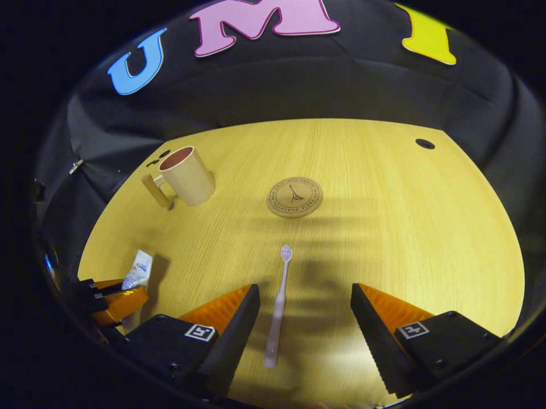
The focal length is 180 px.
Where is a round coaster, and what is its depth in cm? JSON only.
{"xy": [294, 193], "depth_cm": 30.4}
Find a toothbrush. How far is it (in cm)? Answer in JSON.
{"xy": [272, 344], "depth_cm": 14.9}
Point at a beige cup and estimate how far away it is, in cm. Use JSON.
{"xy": [183, 172], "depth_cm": 26.0}
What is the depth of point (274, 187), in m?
0.321
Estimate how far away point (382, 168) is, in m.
0.322
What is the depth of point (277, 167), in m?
0.364
